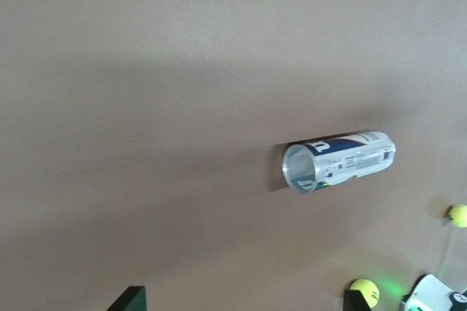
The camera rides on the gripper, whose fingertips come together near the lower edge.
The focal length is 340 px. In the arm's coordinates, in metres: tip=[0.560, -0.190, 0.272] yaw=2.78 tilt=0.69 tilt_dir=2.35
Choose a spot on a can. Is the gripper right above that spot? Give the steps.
Can: pixel (321, 164)
Going straight down, the gripper lands at: (107, 171)
Gap right in the picture ≈ 0.273 m
Gap up in the picture ≈ -0.034 m (measured in the arm's xy plane; from this camera angle, the point appears above the landing spot)
Picture right, in the arm's axes = (cos(yaw), sin(yaw)) = (cos(2.78), sin(2.78)) = (-0.935, 0.354)
Picture up, in the arm's axes = (-sin(yaw), cos(yaw)) = (-0.354, -0.935)
Move = gap right × picture right + gap up × picture up = 0.273 × (-0.935, 0.354) + (-0.034) × (-0.354, -0.935) = (-0.243, 0.128) m
New position = tip + move = (0.560, -0.190) + (-0.243, 0.128) = (0.317, -0.062) m
Length of the move = √((-0.243)² + 0.128²) = 0.275 m
Lined up (within 0.02 m)? 0.275 ≥ 0.02, so no
